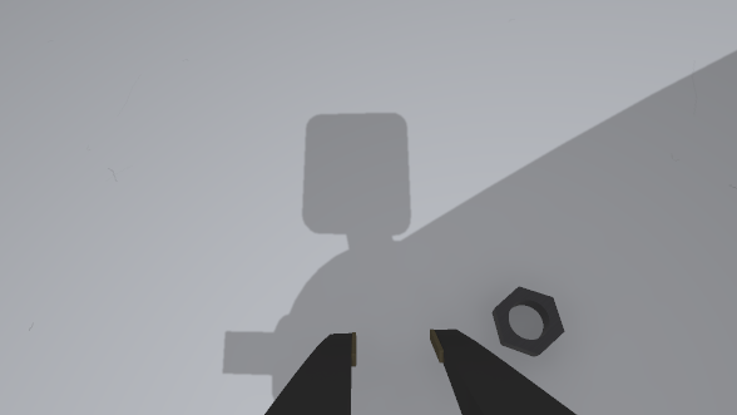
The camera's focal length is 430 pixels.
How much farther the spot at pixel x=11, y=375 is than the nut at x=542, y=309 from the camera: 3.1cm.
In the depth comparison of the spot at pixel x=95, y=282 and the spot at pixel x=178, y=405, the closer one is the spot at pixel x=178, y=405.
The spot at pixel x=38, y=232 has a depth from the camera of 20.1cm.
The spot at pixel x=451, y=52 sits 20.0cm from the camera.
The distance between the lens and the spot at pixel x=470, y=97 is 18.9cm.
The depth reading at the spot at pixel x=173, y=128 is 21.1cm.
